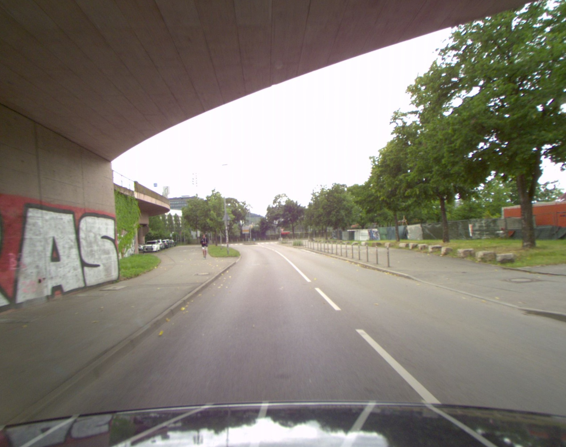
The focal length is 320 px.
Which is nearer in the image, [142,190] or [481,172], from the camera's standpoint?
[481,172]

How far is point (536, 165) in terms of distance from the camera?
51.2ft

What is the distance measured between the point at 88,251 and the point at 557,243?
21.5 meters

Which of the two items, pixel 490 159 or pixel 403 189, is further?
pixel 403 189

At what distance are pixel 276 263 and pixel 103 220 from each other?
35.5ft

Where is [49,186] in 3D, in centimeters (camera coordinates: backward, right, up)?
(-797, -609, 95)

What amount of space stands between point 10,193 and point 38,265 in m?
1.77

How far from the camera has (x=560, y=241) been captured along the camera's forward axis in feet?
60.7

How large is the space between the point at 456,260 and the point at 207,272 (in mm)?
11716

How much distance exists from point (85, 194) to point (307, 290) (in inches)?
298

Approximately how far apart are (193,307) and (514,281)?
923 centimetres

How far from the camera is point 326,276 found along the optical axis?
1281 cm

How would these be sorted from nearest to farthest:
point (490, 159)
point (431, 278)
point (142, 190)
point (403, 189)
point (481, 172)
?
point (431, 278), point (490, 159), point (481, 172), point (403, 189), point (142, 190)

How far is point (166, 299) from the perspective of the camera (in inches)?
323

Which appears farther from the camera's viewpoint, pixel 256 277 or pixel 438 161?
pixel 438 161

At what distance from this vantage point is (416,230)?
118 ft

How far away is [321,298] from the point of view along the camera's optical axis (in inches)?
337

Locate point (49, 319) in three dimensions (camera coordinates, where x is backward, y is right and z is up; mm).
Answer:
(-6321, -4983, -2038)

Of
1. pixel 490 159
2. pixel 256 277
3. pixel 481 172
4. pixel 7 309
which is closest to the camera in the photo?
pixel 7 309

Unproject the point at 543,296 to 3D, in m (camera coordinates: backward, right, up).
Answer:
(-7.58, 5.98, -1.71)

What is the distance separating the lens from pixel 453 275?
1132 centimetres

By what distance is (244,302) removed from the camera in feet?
27.5

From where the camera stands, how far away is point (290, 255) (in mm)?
27049
